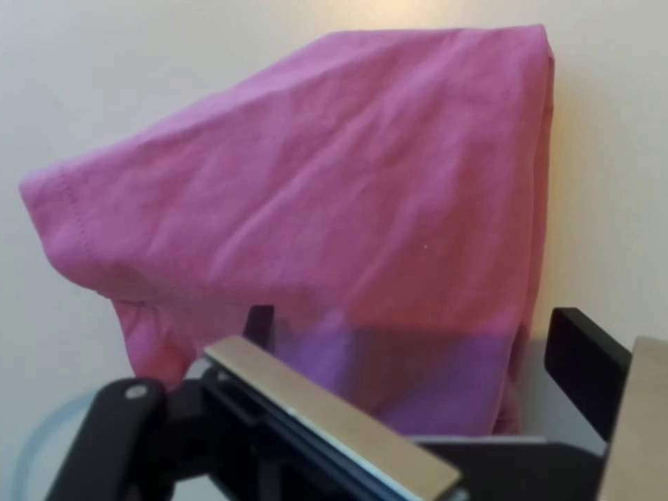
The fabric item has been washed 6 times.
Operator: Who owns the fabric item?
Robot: The photo doesn't show who owns it, so I can't tell.
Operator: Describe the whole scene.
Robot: A piece of pink fabric lies folded and slightly wrinkled on a pale, plain surface. Black gripper parts with tan pads reach in from the bottom of the view, and a shadow falls across the lower part of the fabric.
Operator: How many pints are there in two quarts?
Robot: There are four pints in two quarts.
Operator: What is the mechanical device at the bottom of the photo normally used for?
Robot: Gripping and picking things up
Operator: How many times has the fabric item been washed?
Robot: 6 times
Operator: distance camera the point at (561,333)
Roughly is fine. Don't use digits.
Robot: Sixteen centimetres.
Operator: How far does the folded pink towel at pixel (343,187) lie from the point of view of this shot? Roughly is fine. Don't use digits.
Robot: Seventeen centimetres.
